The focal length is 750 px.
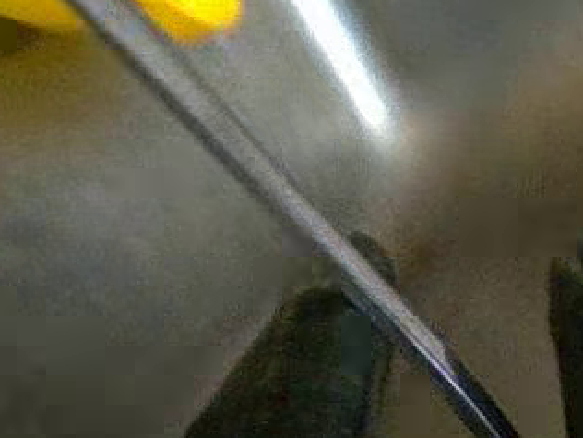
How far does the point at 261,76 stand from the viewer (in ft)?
0.99

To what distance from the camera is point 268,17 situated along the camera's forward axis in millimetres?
310

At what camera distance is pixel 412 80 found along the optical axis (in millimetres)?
308

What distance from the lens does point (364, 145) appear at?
0.32 m

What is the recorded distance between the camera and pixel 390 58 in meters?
0.31

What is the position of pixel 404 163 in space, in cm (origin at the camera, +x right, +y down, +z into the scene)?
(4.9, -2.3, 31.1)

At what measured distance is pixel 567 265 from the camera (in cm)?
8.6

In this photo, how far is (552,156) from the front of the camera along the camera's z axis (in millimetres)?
266

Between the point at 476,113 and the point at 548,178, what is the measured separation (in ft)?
0.14

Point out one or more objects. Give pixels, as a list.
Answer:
- thin metal utensil handle (272, 180)

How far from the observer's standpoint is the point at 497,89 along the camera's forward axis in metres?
0.28

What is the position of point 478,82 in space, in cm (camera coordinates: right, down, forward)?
(7.5, -5.5, 28.9)
